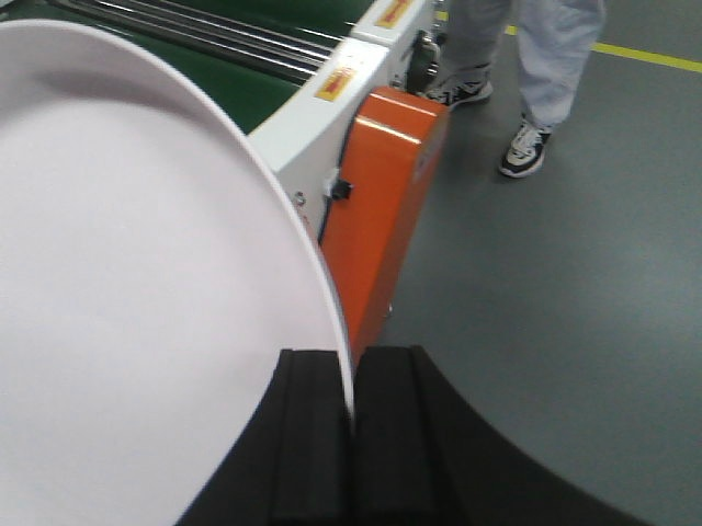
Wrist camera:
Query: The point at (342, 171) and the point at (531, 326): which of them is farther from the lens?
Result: the point at (531, 326)
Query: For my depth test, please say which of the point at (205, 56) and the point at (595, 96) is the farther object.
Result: the point at (595, 96)
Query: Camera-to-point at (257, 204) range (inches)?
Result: approximately 5.7 inches
